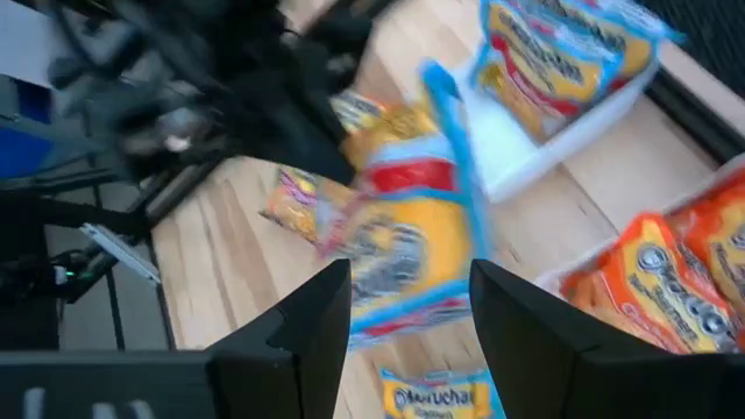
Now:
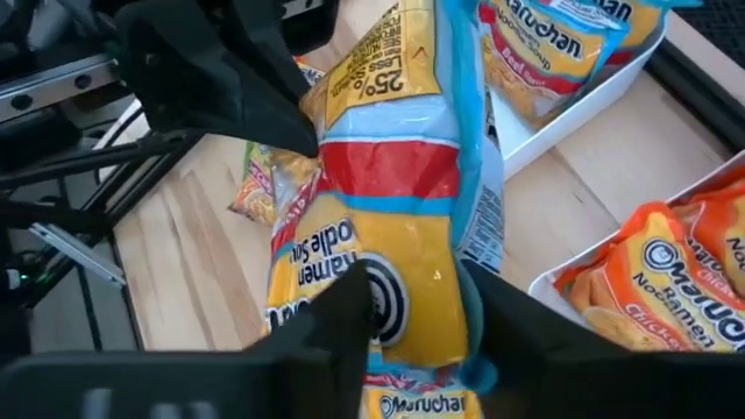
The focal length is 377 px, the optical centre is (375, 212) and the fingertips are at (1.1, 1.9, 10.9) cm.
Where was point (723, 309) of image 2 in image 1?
[705, 304]
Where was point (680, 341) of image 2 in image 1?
[670, 337]
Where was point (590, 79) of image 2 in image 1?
[591, 102]
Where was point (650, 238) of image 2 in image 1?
[643, 243]
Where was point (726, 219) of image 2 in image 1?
[712, 227]
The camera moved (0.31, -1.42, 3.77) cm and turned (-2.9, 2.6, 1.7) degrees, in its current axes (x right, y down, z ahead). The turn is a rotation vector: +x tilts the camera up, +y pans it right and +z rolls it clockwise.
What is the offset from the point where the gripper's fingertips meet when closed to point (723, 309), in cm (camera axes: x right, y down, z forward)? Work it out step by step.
Same point in image 1: (705, 304)
Lens distortion: small
With the camera's turn undone = (705, 304) rotated by (2.9, -2.6, -1.7) degrees = (675, 272)
Disparity in x = 675 - 723 = -48 px
Pixels from centre = 675 - 375 = 300 px
Depth = (focal length * move right - pixels from centre * move ahead) / disparity = (377 * 0.31 - 300 * 3.77) / (-48) = (116.87 - 1131) / (-48) = -1014.13 / (-48) = 21.1 cm
Right of the camera ≈ 19.8 cm
Down from the camera ≈ 5.5 cm
From the fingertips = (right, down, depth) - fingertips = (19.8, 5.5, 21.1) - (1.1, 1.9, 10.9) = (18.7, 3.6, 10.2) cm
Between the fingers? no
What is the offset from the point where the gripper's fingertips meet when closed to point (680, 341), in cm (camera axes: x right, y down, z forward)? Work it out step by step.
Same point in image 1: (670, 337)
Lens distortion: small
With the camera's turn undone = (670, 337) rotated by (2.9, -2.6, -1.7) degrees = (642, 304)
Disparity in x = 642 - 680 = -38 px
Pixels from centre = 642 - 375 = 267 px
Depth = (focal length * move right - pixels from centre * move ahead) / disparity = (377 * 0.31 - 267 * 3.77) / (-38) = (116.87 - 1006.59) / (-38) = -889.72 / (-38) = 23.4 cm
Right of the camera ≈ 19.2 cm
Down from the camera ≈ 8.2 cm
From the fingertips = (right, down, depth) - fingertips = (19.2, 8.2, 23.4) - (1.1, 1.9, 10.9) = (18.1, 6.3, 12.5) cm
Between the fingers? no
